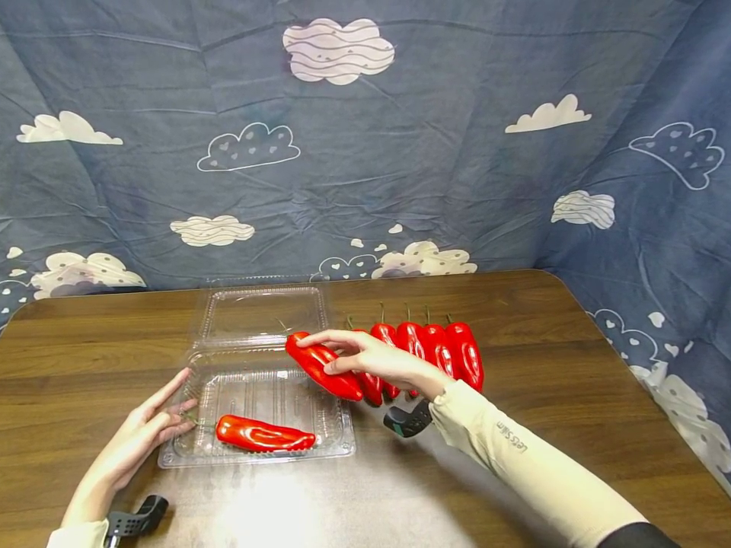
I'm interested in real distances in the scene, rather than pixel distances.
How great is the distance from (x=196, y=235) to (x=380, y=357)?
1.166 ft

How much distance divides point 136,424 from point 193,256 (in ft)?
0.979

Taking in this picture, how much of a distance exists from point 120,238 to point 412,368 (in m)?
0.492

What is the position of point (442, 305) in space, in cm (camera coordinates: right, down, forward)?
(12.9, 6.0, 65.8)

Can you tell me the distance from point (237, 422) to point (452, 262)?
461mm

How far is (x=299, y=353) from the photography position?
45.9cm

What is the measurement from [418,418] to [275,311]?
31.7cm

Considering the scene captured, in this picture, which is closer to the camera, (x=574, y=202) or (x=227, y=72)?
(x=227, y=72)

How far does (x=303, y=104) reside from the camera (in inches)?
17.82

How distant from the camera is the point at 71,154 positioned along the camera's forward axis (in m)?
0.440

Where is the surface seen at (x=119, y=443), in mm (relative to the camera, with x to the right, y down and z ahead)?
(-264, 204, 364)

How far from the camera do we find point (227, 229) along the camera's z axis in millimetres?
555

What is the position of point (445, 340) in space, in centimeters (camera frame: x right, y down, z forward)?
(11.7, 11.1, 57.8)

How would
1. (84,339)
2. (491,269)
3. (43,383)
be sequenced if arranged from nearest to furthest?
(43,383)
(84,339)
(491,269)

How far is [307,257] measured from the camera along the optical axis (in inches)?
25.62

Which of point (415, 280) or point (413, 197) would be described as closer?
point (413, 197)

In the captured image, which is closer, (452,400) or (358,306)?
(452,400)

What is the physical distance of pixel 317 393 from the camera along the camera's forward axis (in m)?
0.530

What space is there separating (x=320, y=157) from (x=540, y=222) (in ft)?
1.306

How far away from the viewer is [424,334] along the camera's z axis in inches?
23.10

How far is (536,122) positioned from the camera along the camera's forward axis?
50.1 centimetres

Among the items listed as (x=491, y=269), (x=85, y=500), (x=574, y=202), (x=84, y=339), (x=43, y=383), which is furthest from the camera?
(x=491, y=269)

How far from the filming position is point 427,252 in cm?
66.8
